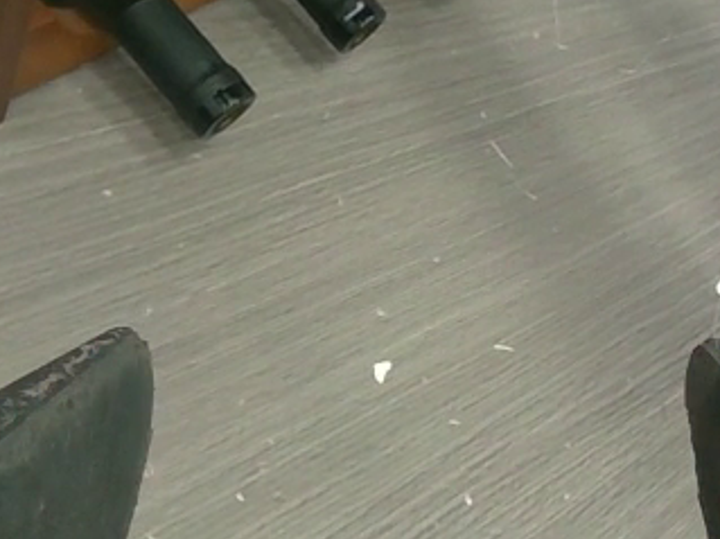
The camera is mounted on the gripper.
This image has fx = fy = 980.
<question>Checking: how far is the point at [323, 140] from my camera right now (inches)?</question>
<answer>Approx. 17.9 in.</answer>
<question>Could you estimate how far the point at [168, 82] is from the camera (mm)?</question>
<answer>Approx. 390 mm.</answer>
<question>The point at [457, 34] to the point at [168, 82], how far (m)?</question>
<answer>Approx. 0.200 m.</answer>
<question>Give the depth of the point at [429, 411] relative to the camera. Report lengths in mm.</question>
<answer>Approx. 407 mm.</answer>
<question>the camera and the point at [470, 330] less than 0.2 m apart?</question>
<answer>No.</answer>
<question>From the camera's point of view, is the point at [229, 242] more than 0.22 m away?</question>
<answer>Yes.</answer>
